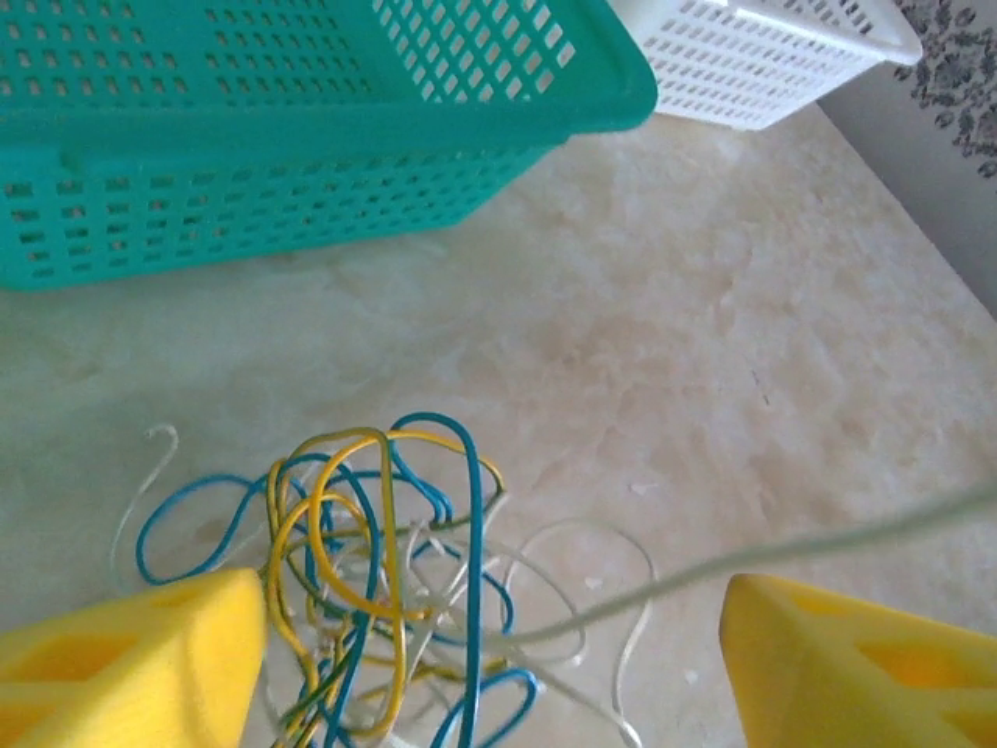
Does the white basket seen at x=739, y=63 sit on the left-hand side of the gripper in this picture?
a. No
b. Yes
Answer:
a
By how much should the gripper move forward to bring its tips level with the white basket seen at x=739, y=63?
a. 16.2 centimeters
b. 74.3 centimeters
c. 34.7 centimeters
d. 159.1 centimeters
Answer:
c
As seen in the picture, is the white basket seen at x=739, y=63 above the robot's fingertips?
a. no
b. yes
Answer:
b
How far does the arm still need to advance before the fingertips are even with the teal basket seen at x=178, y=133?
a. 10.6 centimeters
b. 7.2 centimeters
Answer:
b
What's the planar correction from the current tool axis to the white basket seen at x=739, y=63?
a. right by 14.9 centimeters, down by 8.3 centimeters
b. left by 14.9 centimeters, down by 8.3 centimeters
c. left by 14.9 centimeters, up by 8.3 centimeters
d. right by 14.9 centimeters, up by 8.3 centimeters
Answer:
d
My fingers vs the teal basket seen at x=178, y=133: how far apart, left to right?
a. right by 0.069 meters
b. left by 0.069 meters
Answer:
b
